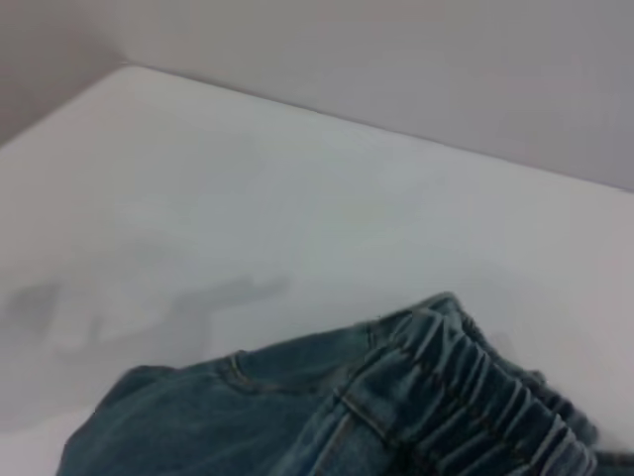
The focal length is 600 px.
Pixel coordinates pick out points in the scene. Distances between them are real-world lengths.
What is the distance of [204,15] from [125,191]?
0.531 feet

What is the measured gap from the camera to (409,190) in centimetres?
41.0

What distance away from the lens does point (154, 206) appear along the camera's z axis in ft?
1.579

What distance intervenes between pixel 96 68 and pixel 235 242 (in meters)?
0.392

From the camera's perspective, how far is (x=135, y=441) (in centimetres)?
29.9

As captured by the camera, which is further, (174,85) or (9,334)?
(174,85)

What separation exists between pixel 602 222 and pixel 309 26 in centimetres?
23.8

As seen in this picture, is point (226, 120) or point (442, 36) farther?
point (226, 120)

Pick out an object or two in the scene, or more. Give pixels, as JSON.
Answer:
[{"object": "waist", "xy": [466, 397]}]

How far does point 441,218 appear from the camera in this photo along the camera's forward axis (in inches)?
15.10

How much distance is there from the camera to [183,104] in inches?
23.28

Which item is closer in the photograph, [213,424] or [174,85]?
[213,424]

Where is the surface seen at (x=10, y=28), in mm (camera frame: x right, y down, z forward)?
(-327, -220, 631)

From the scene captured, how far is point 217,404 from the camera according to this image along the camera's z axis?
1.005 ft

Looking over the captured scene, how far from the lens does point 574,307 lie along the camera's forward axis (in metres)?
0.311

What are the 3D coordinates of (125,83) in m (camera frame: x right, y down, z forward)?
(-0.219, -0.171, 0.666)

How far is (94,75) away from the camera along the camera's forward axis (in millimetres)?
697

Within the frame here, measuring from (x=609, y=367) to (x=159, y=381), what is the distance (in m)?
0.227
